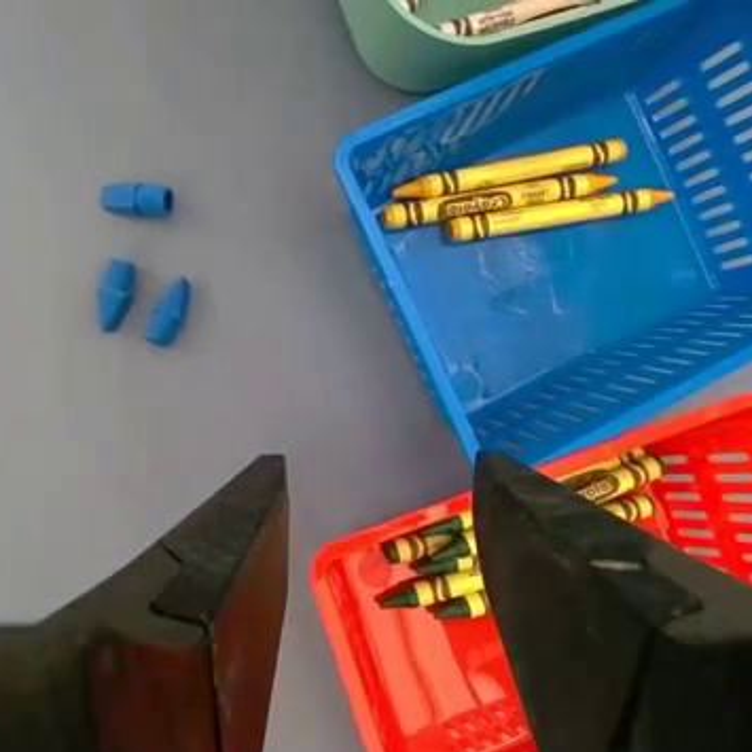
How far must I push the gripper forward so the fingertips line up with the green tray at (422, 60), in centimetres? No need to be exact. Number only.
14
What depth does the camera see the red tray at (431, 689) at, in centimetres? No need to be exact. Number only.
25
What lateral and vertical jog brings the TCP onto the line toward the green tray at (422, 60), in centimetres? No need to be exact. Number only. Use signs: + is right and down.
[+2, -7]
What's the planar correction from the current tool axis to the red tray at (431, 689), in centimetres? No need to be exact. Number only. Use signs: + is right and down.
[+3, +14]
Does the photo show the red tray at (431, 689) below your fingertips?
yes
